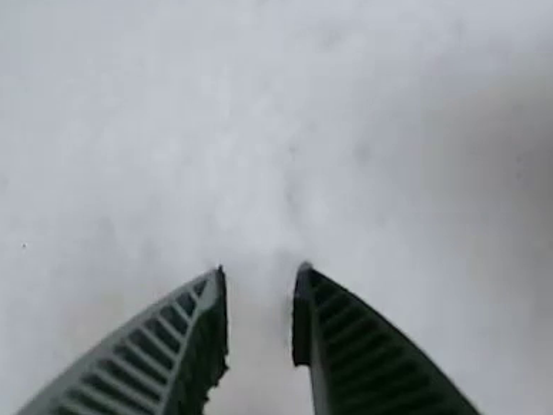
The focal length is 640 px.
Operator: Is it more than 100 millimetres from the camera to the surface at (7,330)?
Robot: yep
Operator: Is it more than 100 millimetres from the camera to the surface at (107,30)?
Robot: yep
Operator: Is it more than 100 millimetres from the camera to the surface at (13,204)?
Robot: yep
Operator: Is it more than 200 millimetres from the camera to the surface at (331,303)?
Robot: nope
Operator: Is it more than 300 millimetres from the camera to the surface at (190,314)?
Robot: nope
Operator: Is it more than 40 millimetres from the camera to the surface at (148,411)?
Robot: yep
